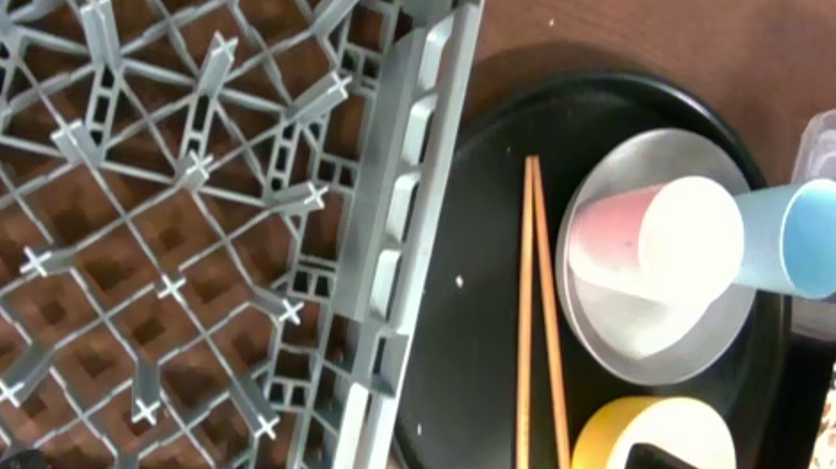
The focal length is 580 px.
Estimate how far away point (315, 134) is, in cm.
34.3
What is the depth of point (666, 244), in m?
0.354
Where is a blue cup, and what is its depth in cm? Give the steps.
Position in the image: (811, 240)
Edge pixels: (796, 183), (796, 295)
Apparent size = 295 − 183 = 112 px
Physical size ≈ 7.3 cm
Distance from the camera = focal length × physical size / apparent size = 580 × 7.3 / 112 = 37.8 cm
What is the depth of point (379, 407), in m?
0.281
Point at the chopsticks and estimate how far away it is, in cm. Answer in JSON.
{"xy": [525, 329], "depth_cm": 40.0}
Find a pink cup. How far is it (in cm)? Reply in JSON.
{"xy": [651, 240], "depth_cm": 35.7}
